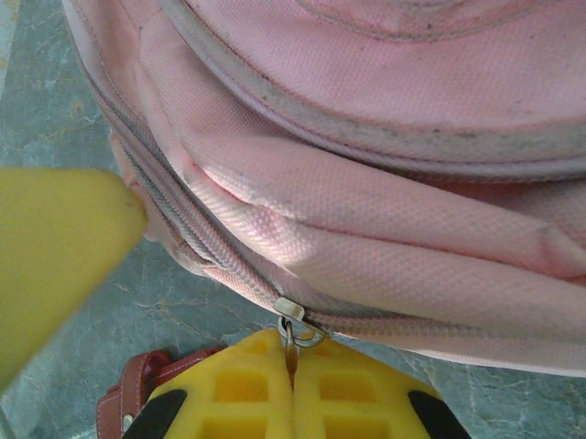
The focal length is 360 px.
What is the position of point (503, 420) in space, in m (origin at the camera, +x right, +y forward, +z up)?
(0.062, 0.106, -0.061)

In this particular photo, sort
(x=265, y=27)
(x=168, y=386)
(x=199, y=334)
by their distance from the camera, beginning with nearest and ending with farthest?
(x=168, y=386), (x=265, y=27), (x=199, y=334)

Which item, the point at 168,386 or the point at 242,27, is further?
the point at 242,27

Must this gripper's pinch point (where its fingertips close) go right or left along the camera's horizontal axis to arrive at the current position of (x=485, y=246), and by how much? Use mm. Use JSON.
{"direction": "right", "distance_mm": 35}

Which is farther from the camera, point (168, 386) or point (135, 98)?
point (135, 98)

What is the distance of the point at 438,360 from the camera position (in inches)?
4.61

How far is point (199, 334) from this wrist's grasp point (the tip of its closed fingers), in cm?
10.3

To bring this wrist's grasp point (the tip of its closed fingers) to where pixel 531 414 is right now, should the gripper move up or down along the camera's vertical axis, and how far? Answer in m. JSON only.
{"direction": "down", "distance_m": 0.022}

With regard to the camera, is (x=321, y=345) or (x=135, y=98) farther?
(x=135, y=98)

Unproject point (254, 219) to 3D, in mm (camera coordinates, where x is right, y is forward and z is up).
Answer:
(-9, 79, -1)

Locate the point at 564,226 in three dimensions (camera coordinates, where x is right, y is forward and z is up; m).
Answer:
(0.053, 0.070, -0.002)

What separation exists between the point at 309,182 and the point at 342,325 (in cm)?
3.3

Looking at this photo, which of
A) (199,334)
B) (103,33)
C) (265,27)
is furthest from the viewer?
(199,334)

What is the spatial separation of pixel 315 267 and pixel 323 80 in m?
0.045

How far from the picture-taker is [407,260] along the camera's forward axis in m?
0.067

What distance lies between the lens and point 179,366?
17.5 centimetres

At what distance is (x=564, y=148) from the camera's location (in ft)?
0.225

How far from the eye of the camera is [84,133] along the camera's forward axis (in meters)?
0.263

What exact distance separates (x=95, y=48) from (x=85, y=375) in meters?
0.215

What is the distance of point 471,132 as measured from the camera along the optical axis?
0.074 meters

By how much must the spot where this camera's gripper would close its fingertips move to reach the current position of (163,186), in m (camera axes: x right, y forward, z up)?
(-0.039, 0.010, 0.044)

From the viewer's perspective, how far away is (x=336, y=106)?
0.276 ft

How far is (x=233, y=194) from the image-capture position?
84 mm

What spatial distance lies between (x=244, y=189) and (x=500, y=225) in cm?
5.2

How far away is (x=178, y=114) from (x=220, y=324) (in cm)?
11.0

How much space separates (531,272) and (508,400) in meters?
0.063

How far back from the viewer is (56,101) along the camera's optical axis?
0.295 metres
